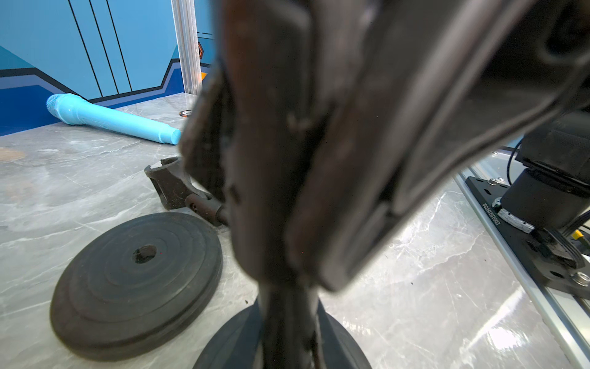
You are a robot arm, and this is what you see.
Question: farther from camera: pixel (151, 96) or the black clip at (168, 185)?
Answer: pixel (151, 96)

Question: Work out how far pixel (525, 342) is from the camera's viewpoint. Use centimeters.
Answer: approximately 16.3 cm

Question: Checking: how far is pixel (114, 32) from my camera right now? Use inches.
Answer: approximately 18.2 in

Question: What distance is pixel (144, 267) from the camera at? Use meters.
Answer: approximately 0.154 m

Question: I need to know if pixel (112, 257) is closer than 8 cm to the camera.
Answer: no

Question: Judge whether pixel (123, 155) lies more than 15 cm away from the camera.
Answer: yes

